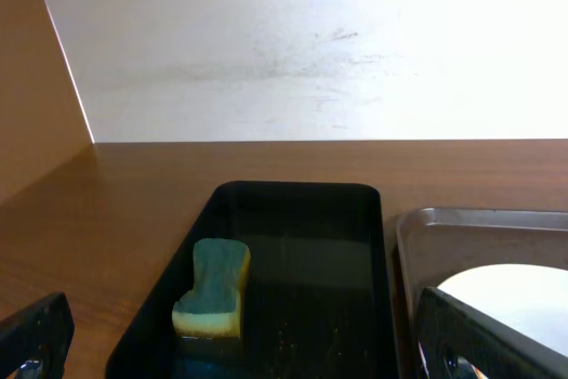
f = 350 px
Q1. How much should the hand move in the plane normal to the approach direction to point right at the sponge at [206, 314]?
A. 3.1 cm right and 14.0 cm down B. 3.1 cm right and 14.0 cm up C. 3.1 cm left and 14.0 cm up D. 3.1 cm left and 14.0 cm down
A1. D.

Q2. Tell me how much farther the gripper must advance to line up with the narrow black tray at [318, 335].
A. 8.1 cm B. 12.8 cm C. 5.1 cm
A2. B.

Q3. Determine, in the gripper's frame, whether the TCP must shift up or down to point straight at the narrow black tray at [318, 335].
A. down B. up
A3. A.

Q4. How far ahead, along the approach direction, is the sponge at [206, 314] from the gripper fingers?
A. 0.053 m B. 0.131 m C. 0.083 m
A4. B.

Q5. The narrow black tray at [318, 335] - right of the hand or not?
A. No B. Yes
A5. B.

